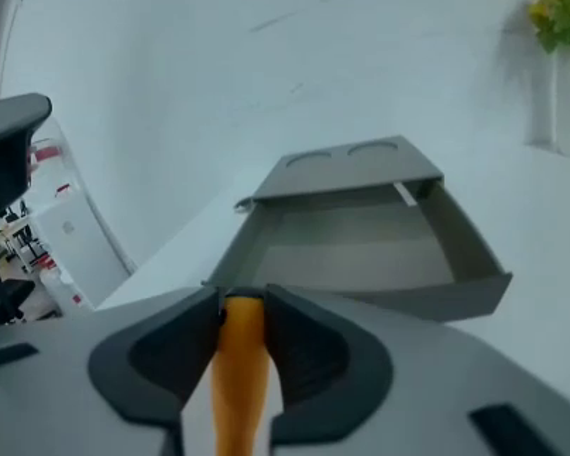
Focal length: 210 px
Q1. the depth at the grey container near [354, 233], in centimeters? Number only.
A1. 27.4

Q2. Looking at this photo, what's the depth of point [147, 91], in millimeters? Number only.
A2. 400

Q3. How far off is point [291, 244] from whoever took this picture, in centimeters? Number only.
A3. 28.4

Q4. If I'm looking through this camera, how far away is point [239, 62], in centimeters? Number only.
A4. 32.8

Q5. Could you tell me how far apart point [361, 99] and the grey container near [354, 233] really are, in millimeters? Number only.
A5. 240

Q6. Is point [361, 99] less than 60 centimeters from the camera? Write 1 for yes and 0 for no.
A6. 1

